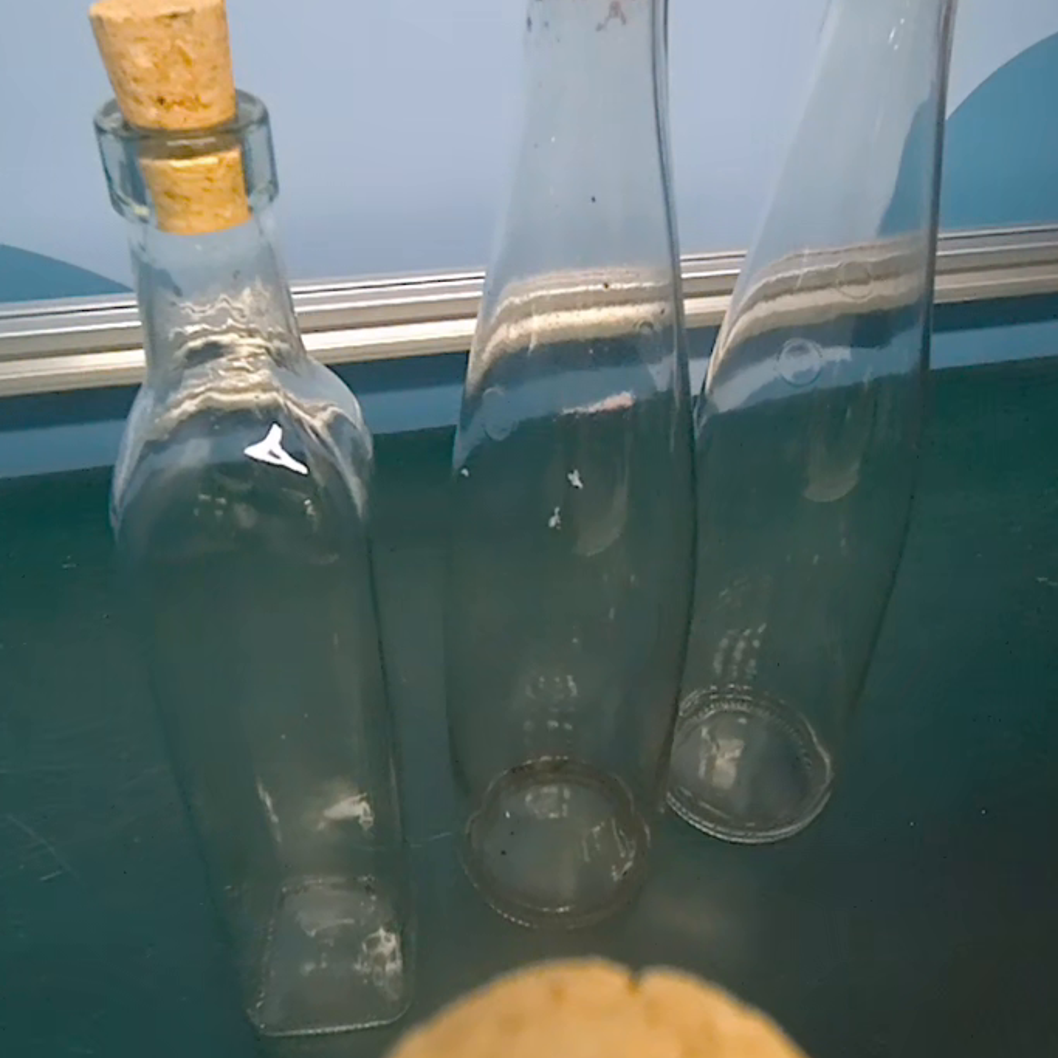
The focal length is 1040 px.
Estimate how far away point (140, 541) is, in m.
0.208
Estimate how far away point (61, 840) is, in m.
0.367
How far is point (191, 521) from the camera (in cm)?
20.5
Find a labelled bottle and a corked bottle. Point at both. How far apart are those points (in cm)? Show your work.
Labelled bottle: pixel (245, 462), depth ≈ 20.3 cm
Corked bottle: pixel (575, 436), depth ≈ 24.4 cm
Gap across the image ≈ 6.5 cm
Depth gap = 24.4 - 20.3 = 4.1 cm
Total distance = √(gap across the image² + depth gap²) = √(6.5² + 4.1²) = 7.7 cm
